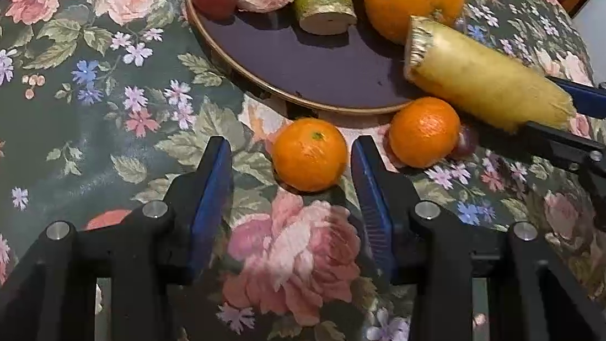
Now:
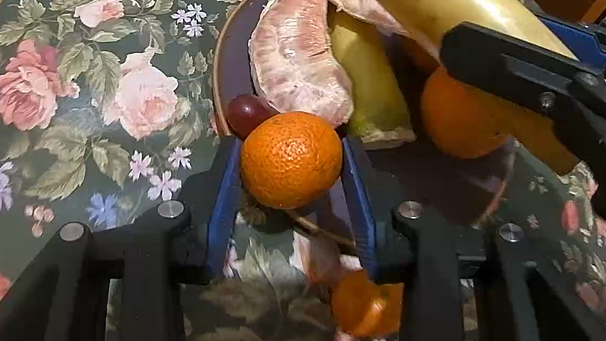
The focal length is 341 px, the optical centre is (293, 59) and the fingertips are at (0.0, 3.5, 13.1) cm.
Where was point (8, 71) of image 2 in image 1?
out of view
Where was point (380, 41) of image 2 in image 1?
out of view
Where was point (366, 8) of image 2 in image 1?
out of view
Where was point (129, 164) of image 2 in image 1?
[111, 39]
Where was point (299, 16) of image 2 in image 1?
out of view
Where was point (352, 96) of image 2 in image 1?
out of view
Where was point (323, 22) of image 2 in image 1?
out of view
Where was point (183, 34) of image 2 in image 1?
out of view
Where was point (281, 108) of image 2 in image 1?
out of view
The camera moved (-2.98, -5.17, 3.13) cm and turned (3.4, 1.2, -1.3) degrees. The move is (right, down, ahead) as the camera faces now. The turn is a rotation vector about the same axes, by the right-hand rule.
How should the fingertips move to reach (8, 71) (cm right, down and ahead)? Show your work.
Match in image 1: out of view, so can't triangulate
Depth ≈ 14.4 cm
Right of the camera ≈ -16.4 cm
Down from the camera ≈ 0.7 cm
From the fingertips = (right, down, depth) - fingertips = (-16.4, 0.7, 14.4) - (0.0, 3.5, 13.1) = (-16.4, -2.8, 1.3) cm
Is that point where the fingertips would close? no
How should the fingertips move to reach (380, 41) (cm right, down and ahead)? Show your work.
Match in image 1: out of view, so can't triangulate
Depth ≈ 18.6 cm
Right of the camera = (x - centre x) · depth / focal length = (380 - 293) · 18.6 / 341 = 4.7 cm
Down from the camera = (y - centre y) · depth / focal length = (41 - 59) · 18.6 / 341 = -1.0 cm
From the fingertips = (right, down, depth) - fingertips = (4.7, -1.0, 18.6) - (0.0, 3.5, 13.1) = (4.7, -4.5, 5.5) cm
Is that point where the fingertips would close? no
